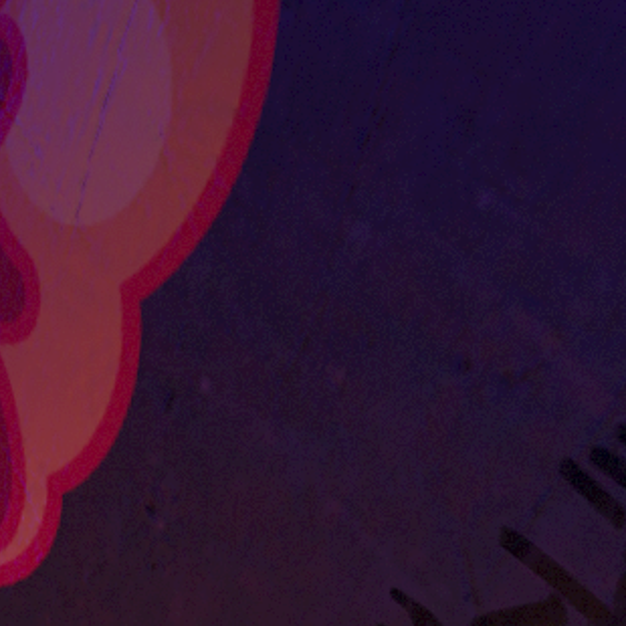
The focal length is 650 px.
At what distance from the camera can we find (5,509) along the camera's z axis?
111 inches

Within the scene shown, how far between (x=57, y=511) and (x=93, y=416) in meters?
0.47

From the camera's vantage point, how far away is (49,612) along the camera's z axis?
105 inches

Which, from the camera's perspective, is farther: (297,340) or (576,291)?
(297,340)

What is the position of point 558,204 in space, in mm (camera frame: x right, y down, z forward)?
(617, -258, 1623)

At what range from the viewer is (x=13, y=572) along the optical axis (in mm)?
2787

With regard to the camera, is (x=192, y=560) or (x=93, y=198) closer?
(x=192, y=560)

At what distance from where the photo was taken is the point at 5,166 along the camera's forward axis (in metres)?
2.78

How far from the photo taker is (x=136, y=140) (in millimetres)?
2401

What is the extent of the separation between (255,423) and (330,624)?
0.69m

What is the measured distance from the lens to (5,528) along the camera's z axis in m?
2.81

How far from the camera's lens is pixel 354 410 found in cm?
191

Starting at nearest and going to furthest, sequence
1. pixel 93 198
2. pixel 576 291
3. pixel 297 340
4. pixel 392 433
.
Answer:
1. pixel 576 291
2. pixel 392 433
3. pixel 297 340
4. pixel 93 198

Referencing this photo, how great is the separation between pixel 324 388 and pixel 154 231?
2.78 ft

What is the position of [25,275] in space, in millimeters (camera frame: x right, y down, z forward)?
(-1110, -115, 2720)

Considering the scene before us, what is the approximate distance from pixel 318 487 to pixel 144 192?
1.18 metres

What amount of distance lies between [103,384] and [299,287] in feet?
3.06

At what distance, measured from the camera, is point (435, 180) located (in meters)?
1.80

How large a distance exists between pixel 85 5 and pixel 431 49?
134 centimetres

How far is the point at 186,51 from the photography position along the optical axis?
2.28 m

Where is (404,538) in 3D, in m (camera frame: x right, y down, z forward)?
(0.27, 0.67, 1.81)

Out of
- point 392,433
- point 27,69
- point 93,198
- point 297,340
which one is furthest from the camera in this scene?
point 27,69

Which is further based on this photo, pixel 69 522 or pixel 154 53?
pixel 69 522
